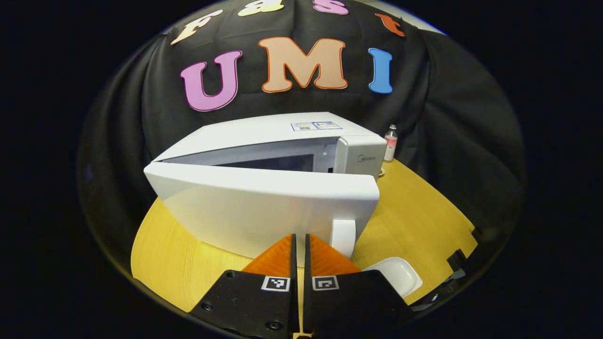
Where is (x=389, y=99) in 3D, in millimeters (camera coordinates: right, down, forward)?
(424, -396, 551)

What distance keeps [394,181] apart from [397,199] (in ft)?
0.353

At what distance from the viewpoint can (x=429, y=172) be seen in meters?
0.732

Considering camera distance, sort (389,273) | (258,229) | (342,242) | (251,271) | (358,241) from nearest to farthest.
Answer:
(251,271) < (342,242) < (258,229) < (389,273) < (358,241)

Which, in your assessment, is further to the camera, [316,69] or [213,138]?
[316,69]

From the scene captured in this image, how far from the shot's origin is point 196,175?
13.5cm

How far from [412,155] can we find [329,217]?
2.979ft

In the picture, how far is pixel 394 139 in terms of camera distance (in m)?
0.538

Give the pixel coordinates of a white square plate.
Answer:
(398, 278)

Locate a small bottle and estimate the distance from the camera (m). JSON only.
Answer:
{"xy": [390, 143], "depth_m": 0.554}

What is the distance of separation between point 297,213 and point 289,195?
27mm

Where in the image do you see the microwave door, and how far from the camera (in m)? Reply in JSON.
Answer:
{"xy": [264, 207], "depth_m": 0.138}

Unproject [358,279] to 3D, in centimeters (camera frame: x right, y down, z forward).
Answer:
(3.3, 7.0, 6.0)

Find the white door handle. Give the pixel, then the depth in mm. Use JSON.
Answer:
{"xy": [342, 235], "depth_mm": 127}

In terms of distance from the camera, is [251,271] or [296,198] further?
[296,198]

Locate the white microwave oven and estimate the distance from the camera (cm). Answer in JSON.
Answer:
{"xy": [282, 141], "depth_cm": 20.5}

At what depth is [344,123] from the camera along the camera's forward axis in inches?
11.07

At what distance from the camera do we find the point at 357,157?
0.206 meters

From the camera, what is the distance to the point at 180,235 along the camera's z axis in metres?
0.292

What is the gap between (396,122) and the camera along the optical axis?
2.048ft

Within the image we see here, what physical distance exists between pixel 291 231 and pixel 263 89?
21.83 inches

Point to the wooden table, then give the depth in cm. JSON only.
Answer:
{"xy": [419, 216], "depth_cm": 32.8}

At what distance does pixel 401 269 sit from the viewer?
0.202 m
